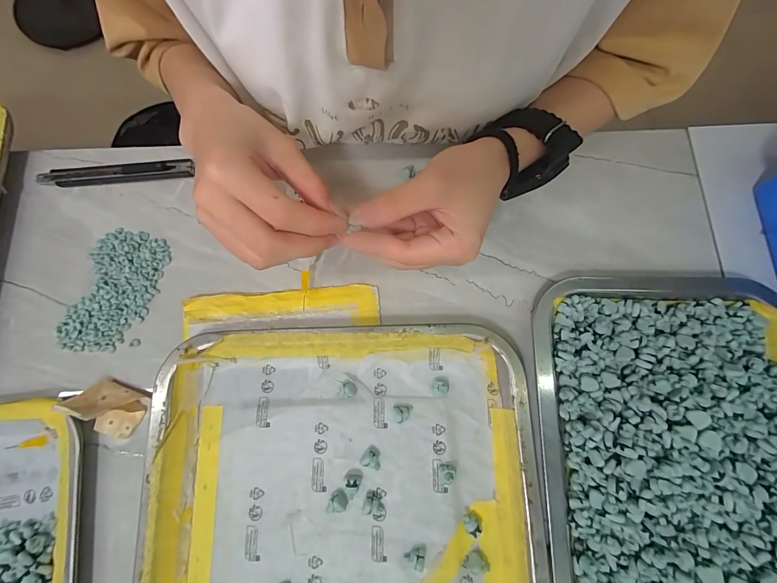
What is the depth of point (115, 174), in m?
0.295
